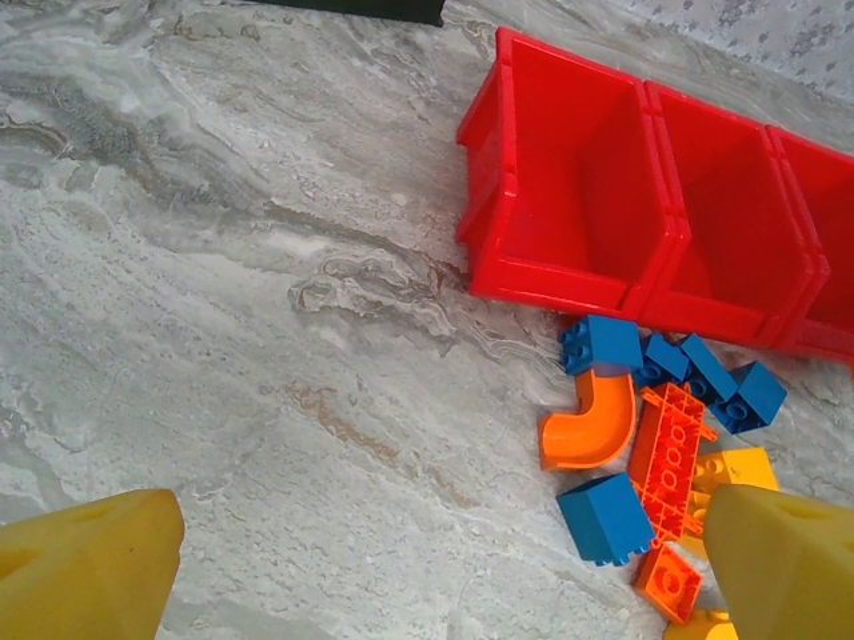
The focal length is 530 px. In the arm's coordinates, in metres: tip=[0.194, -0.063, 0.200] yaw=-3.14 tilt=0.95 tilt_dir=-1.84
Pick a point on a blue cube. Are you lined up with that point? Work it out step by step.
Blue cube: pixel (751, 410)
Spot straight below the gripper: (304, 554)
Gap right in the picture ≈ 0.288 m
Gap up in the picture ≈ 0.094 m
Picture right, in the arm's axes = (cos(yaw), sin(yaw)) = (cos(-3.14), sin(-3.14)) = (-1.000, -0.002)
Picture up, in the arm's axes = (-sin(yaw), cos(yaw)) = (0.002, -1.000)
Move = gap right × picture right + gap up × picture up = 0.288 × (-1.000, -0.002) + 0.094 × (0.002, -1.000) = (-0.288, -0.095) m
Goal = tip + move = (0.194, -0.063) + (-0.288, -0.095) = (-0.094, -0.158) m
Length of the move = √((-0.288)² + (-0.095)²) = 0.303 m
Lined up (within 0.02 m)? 0.303 ≥ 0.02, so no
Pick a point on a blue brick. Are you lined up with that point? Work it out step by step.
Blue brick: pixel (603, 512)
Spot straight below the gripper: (304, 554)
Gap right in the picture ≈ 0.156 m
Gap up in the picture ≈ 0.023 m
Picture right, in the arm's axes = (cos(yaw), sin(yaw)) = (cos(-3.14), sin(-3.14)) = (-1.000, -0.002)
Picture up, in the arm's axes = (-sin(yaw), cos(yaw)) = (0.002, -1.000)
Move = gap right × picture right + gap up × picture up = 0.156 × (-1.000, -0.002) + 0.023 × (0.002, -1.000) = (-0.156, -0.023) m
Goal = tip + move = (0.194, -0.063) + (-0.156, -0.023) = (0.038, -0.086) m
Length of the move = √((-0.156)² + (-0.023)²) = 0.158 m
Lined up (within 0.02 m)? 0.158 ≥ 0.02, so no
